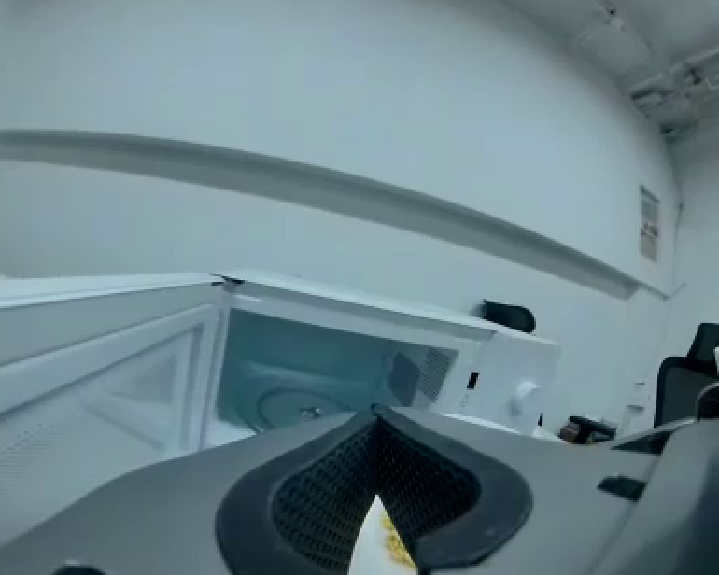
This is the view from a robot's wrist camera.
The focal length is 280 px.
Input: Quick one: pixel (335,66) or pixel (49,364), which is farther out from the camera?
Output: pixel (335,66)
Input: distance from camera to pixel (299,417)?
Output: around 0.431 meters
Input: dist pixel (409,243) to pixel (140,25)?
Output: around 1.886 meters
